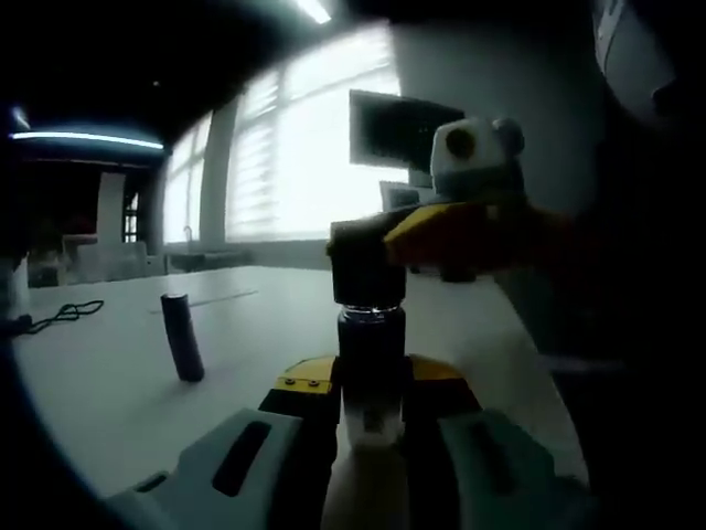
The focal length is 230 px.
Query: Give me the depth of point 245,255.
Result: 1.85 m
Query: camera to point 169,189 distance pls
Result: 2.68 m
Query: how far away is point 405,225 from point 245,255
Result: 2.03 m
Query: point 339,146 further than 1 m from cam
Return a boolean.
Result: true
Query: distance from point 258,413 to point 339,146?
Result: 1.60 m
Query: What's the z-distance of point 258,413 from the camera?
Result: 0.06 m
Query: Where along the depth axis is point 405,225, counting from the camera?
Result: 0.09 m
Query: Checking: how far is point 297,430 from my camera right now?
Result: 0.06 m
